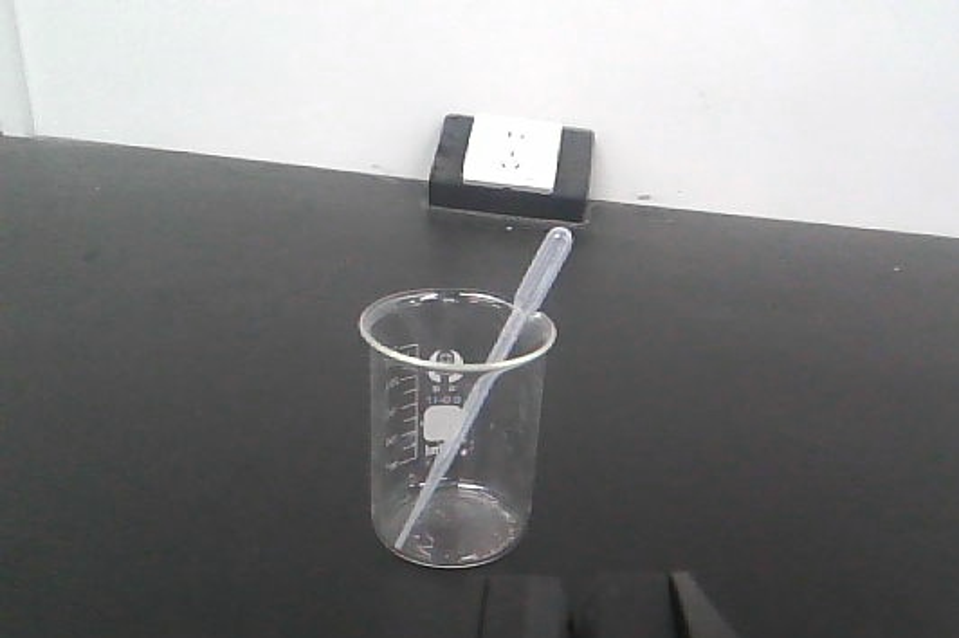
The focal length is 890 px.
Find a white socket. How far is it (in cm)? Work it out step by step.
Pixel: (514, 161)
Edge pixels: (467, 147), (558, 159)
Apparent size = sqrt((558 - 467)^2 + (159 - 147)^2) = 92 px
Real size: about 8.7 cm
Distance = focal length * real size / apparent size = 890 * 8.7 / 92 = 84.2 cm
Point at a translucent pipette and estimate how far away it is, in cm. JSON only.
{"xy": [536, 278], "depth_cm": 37.7}
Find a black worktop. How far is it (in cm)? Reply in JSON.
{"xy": [866, 453], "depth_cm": 48.9}
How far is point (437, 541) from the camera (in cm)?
35.9
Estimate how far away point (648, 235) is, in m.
0.81
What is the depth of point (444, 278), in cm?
66.6
